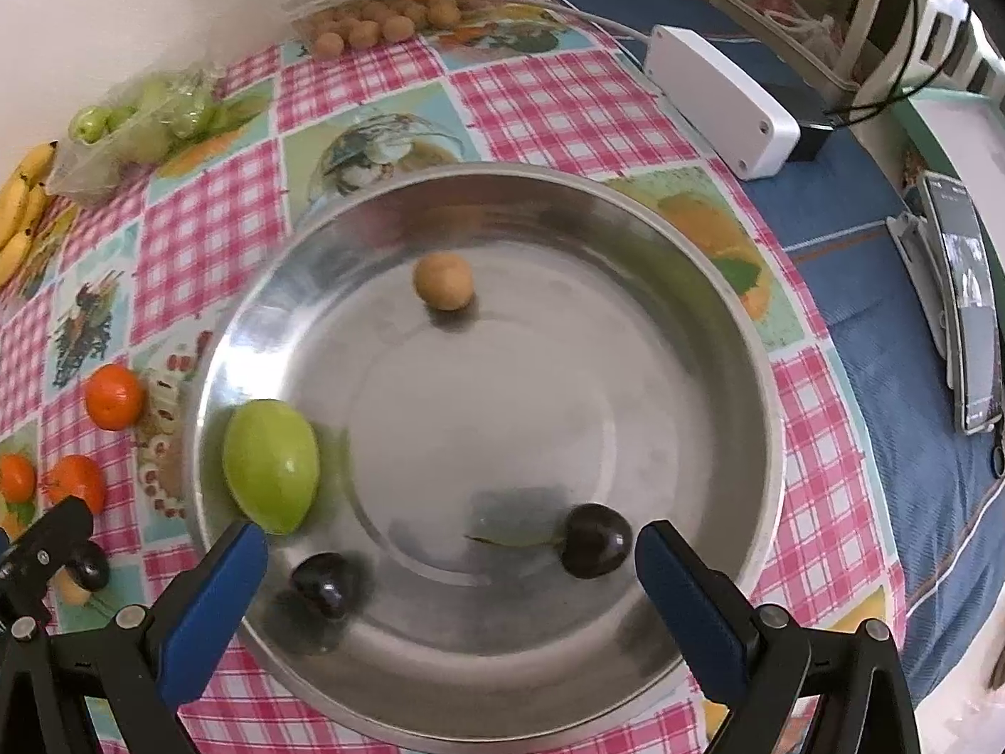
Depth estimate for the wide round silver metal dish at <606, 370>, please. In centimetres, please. 16.9
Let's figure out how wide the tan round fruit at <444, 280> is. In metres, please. 0.024
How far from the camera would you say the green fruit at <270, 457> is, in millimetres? 149
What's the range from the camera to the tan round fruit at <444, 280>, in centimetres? 16.9
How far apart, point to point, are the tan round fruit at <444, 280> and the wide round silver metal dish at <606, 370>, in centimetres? 7.5
